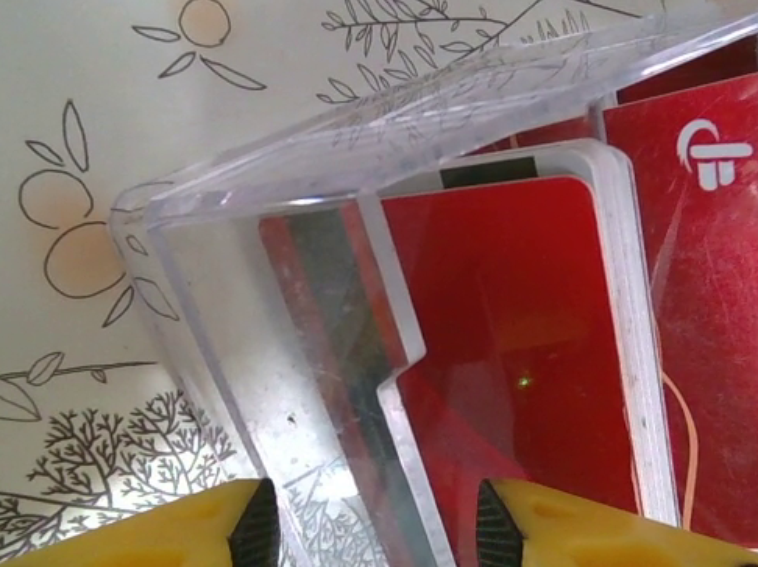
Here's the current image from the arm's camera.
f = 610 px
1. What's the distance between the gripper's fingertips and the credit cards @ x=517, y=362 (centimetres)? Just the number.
3
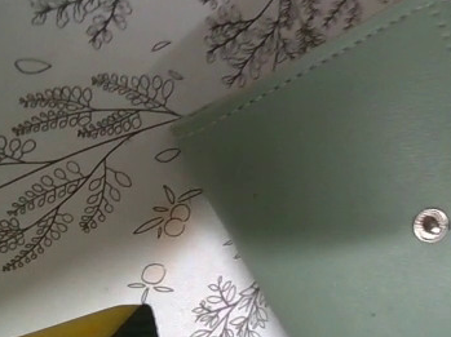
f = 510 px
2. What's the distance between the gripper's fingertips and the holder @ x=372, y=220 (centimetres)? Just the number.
4
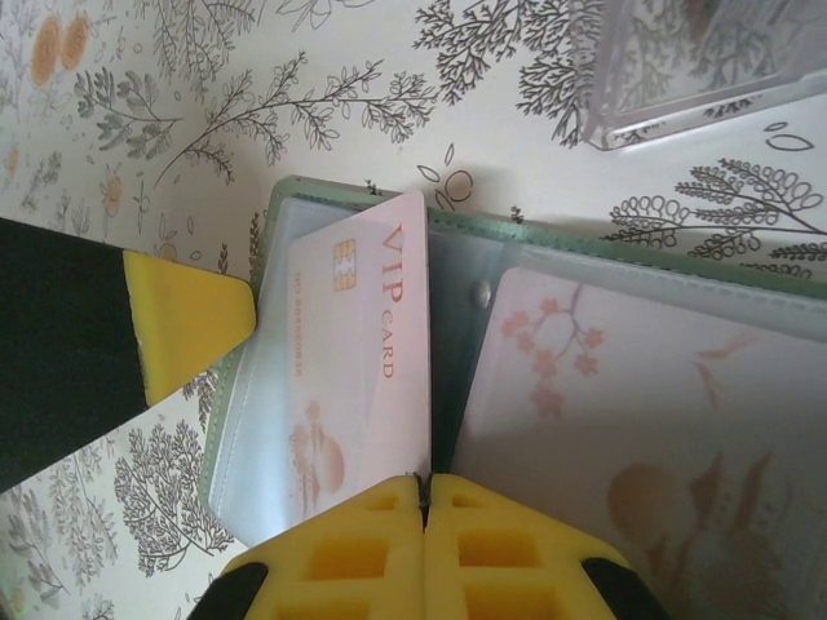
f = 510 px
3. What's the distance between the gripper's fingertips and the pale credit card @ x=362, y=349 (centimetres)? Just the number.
3
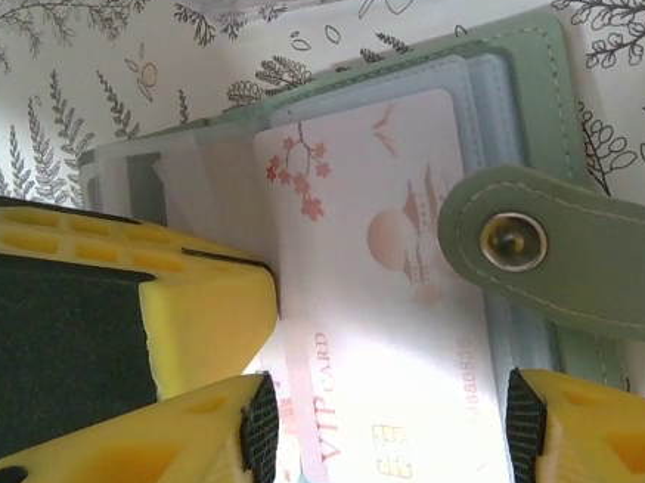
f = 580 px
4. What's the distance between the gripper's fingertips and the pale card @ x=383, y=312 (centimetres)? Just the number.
4
